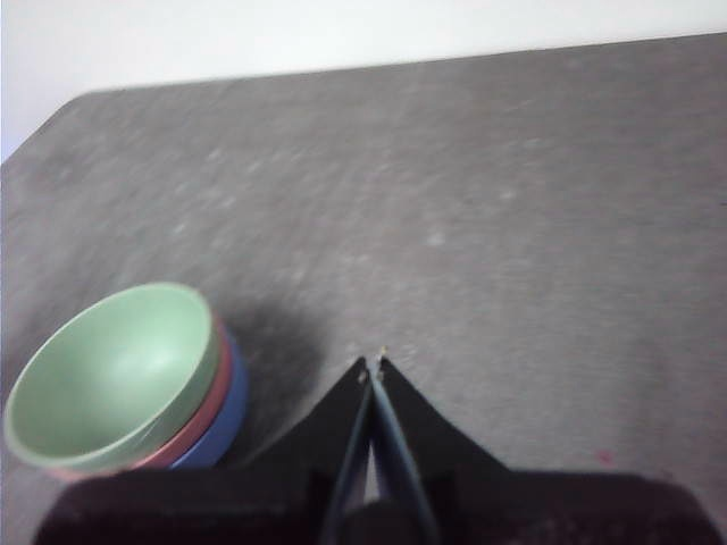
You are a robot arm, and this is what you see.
**Question:** What distance is the point at x=404, y=169 from the camera at, in mm? Roughly is fine.
**Answer:** 585

**Question:** I want to know how far the point at x=552, y=152 is from the camera. Give it in mm. Roughly is fine.
**Answer:** 542

**Question:** quick check: the point at x=563, y=183 or the point at x=252, y=95 closer to cam?
**Answer:** point at x=563, y=183

**Question:** Is the point at x=2, y=95 less than 500 mm out from the lens?
**Answer:** No.

**Question:** whats closer to the camera the point at x=408, y=430 or the point at x=518, y=291
**Answer:** point at x=408, y=430

**Question:** I need the actual distance from the point at x=408, y=430 to the point at x=518, y=291, not the on-screen one. Give it in mm. Roughly is fine.
**Answer:** 372

**Question:** For the log: distance between the point at x=552, y=152 and the point at x=252, y=95, in mm? Roughly is fine.
**Answer:** 466

**Question:** Q: distance between the point at x=563, y=183 and the point at x=404, y=169, in mm? Roughly is fine.
**Answer:** 173

